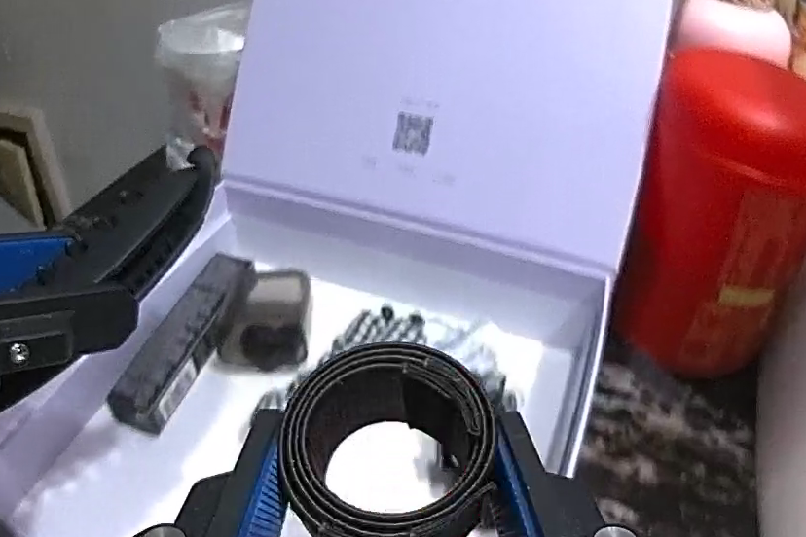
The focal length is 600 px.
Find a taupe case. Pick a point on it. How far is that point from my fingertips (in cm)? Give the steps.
Where the fingertips would meet: pixel (396, 431), depth ≈ 12.9 cm
Taupe case: pixel (270, 329), depth ≈ 29.2 cm
Ahead = object depth − fingertip depth = 29.2 − 12.9 = 16.3 cm
Right of the fingertips ≈ -6.1 cm
Down from the fingertips ≈ -0.5 cm
Total distance = √(ahead² + right² + down²) = √(16.3² + (-6.1)² + (-0.5)²) = 17.4 cm
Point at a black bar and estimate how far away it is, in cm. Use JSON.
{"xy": [177, 347], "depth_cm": 28.2}
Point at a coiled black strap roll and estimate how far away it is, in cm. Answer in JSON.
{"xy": [388, 455], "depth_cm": 25.9}
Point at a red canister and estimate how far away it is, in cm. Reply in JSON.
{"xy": [734, 207], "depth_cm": 22.4}
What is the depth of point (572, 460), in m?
0.195
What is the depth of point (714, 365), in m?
0.278
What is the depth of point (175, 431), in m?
0.266
